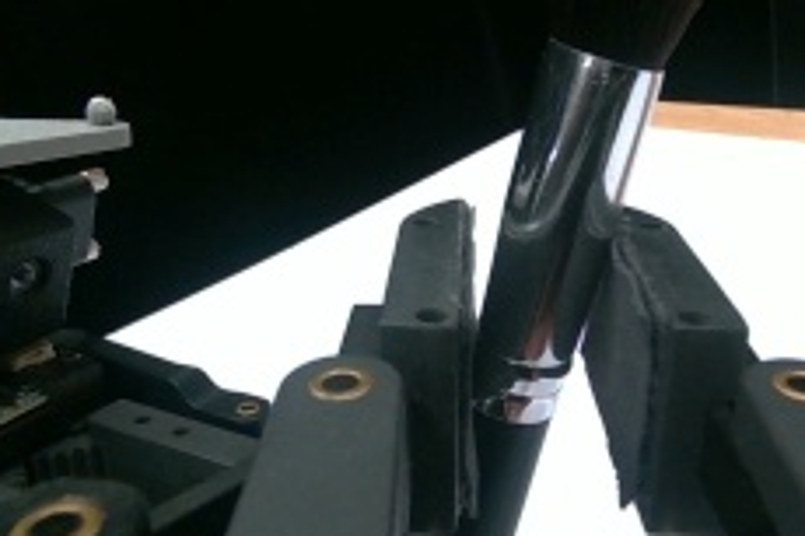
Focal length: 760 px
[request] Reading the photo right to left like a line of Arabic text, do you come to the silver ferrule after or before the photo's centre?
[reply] before
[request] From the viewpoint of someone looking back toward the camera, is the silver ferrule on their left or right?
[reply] left
